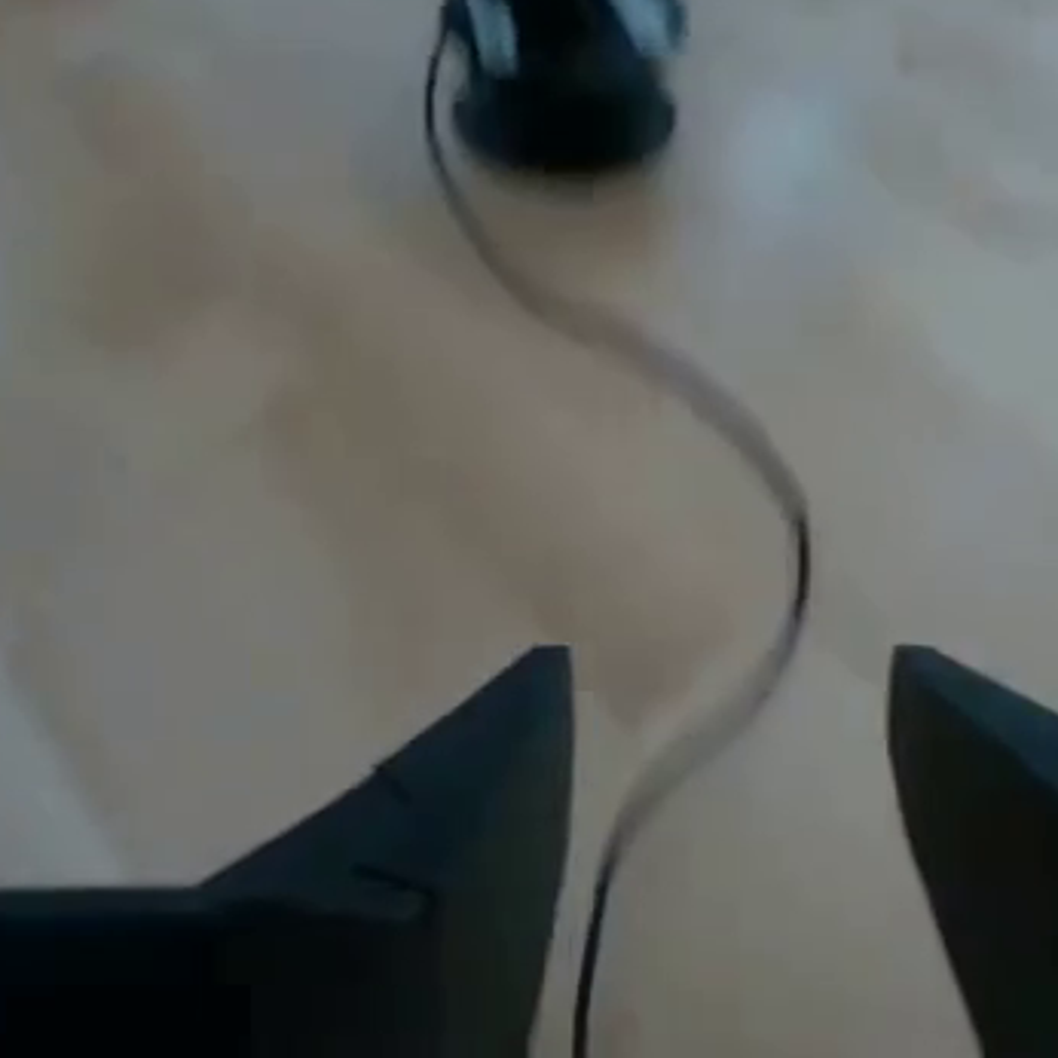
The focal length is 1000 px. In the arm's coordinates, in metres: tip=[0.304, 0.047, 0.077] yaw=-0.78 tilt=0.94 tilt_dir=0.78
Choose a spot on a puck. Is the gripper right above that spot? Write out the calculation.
Puck: at (551, 65)
Where the gripper would land: (700, 870)
Offset right in the picture ≈ -0.036 m
Offset up in the picture ≈ 0.203 m
Picture right, in the arm's axes = (cos(yaw), sin(yaw)) = (cos(-0.78), sin(-0.78)) = (0.711, -0.703)
Picture up, in the arm's axes = (-sin(yaw), cos(yaw)) = (0.703, 0.711)
Move = offset right · picture right + offset up · picture up = -0.036 · (0.711, -0.703) + 0.203 · (0.703, 0.711) = (0.117, 0.170) m
Target = tip + move = (0.304, 0.047) + (0.117, 0.170) = (0.421, 0.217) m
Length of the move = √(0.117² + 0.170²) = 0.206 m
Lined up (within 0.02 m)? 0.206 ≥ 0.02, so no
